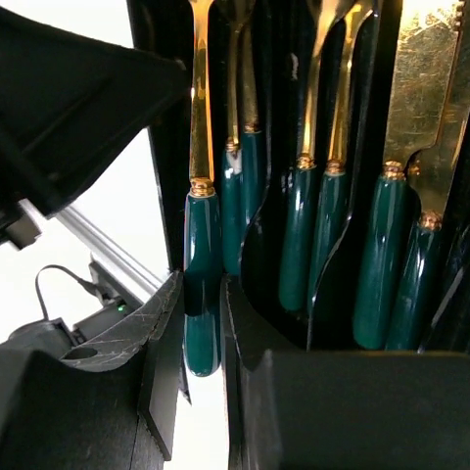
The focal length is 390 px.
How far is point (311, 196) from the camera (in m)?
0.168
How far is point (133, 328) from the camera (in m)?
0.090
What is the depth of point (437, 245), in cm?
13.5
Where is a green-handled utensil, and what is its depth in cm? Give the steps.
Pixel: (430, 171)
Edges: (408, 168), (452, 178)
Size in pixels = √((452 - 408)² + (178 - 168)²) = 45 px
Real size ≈ 1.5 cm
Depth = focal length × real size / size in pixels = 390 × 1.5 / 45 = 13.0 cm
